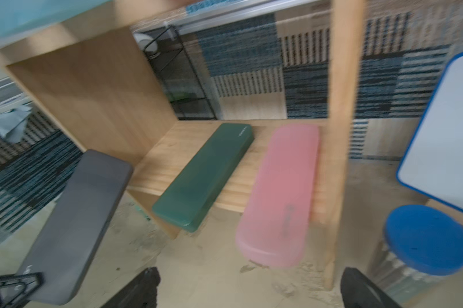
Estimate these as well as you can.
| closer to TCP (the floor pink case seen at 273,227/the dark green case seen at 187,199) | the floor pink case |
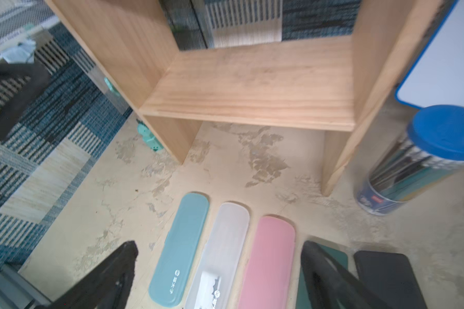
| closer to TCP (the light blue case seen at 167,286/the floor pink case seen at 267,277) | the floor pink case |
